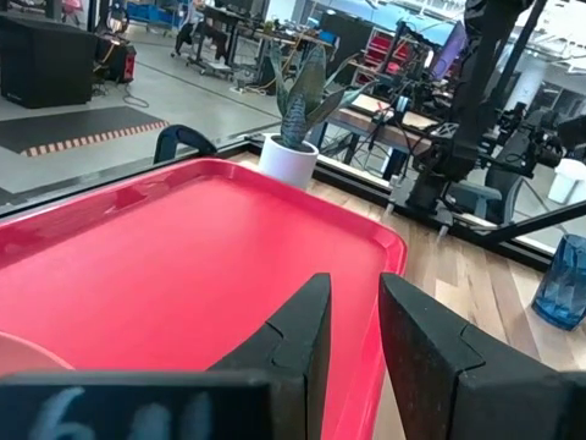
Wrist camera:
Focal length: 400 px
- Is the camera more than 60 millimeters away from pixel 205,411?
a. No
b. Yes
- a
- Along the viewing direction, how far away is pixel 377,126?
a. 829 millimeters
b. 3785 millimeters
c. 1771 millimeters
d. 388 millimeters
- c
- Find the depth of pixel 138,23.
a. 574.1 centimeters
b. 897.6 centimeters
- a
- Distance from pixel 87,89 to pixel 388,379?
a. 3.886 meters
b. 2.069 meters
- a
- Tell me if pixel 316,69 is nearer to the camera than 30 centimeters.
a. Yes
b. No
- b
